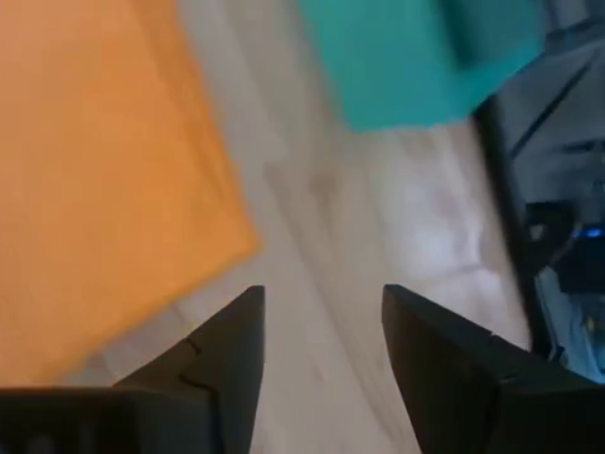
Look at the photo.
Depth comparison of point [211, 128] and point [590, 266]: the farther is point [590, 266].
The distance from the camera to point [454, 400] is 71 millimeters.
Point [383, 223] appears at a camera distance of 287 millimeters.
